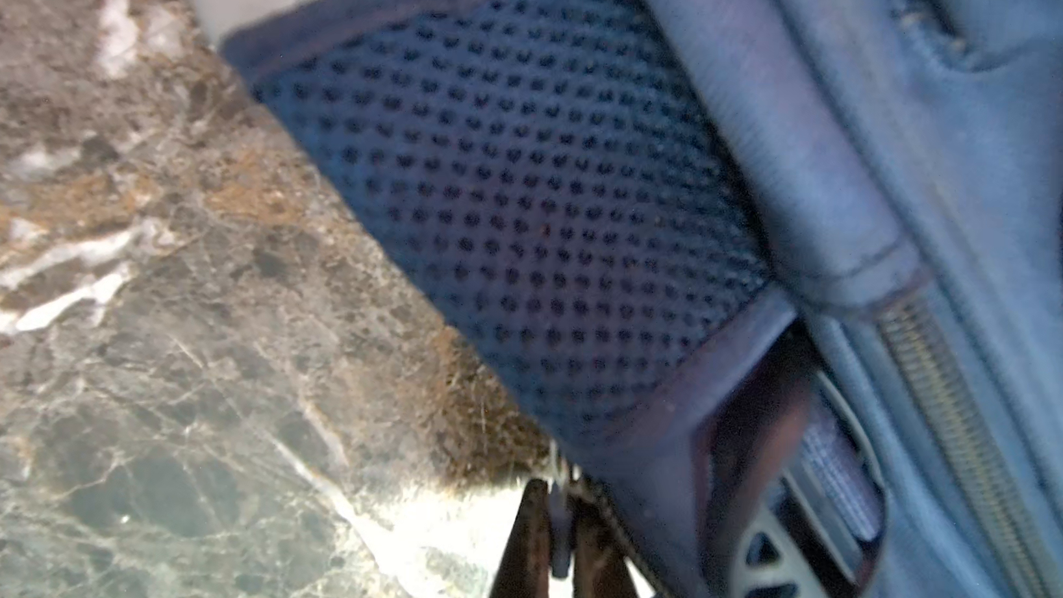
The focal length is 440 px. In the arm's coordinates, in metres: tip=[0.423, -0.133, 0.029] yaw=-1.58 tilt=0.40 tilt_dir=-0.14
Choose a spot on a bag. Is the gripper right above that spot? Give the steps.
Bag: pixel (760, 143)
Where the gripper would land: (553, 469)
Error right in the image: about 0.025 m
Error up in the image: about 0.066 m
Image right, in the arm's axes = (cos(yaw), sin(yaw)) = (cos(-1.58), sin(-1.58)) = (-0.009, -1.000)
Image up, in the arm's axes = (-sin(yaw), cos(yaw)) = (1.000, -0.009)
Move = error right * image right + error up * image up = 0.025 * (-0.009, -1.000) + 0.066 * (1.000, -0.009) = (0.066, -0.026) m
Target = tip + move = (0.423, -0.133) + (0.066, -0.026) = (0.489, -0.159) m
Length of the move = sqrt(0.066^2 + (-0.026)^2) = 0.071 m
Lined up (within 0.02 m)? 0.071 >= 0.02, so no
